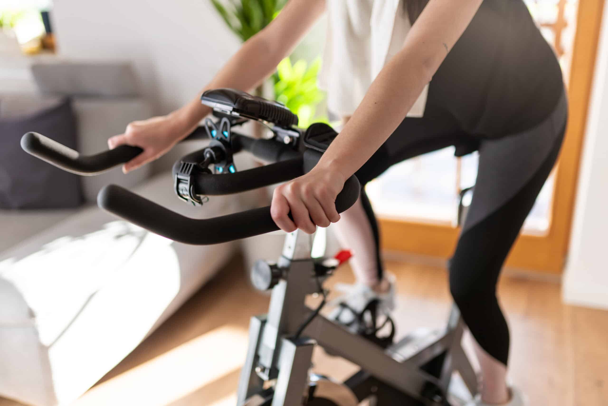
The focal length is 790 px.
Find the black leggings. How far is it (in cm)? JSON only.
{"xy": [486, 210], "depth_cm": 152.3}
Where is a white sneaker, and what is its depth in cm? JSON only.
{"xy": [360, 300], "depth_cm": 175.3}
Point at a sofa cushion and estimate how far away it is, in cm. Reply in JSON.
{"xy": [86, 79], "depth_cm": 241.2}
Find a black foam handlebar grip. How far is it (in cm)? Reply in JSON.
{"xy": [203, 226], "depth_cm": 104.4}
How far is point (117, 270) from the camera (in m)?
1.844
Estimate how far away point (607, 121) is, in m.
2.142
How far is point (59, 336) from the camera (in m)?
1.723
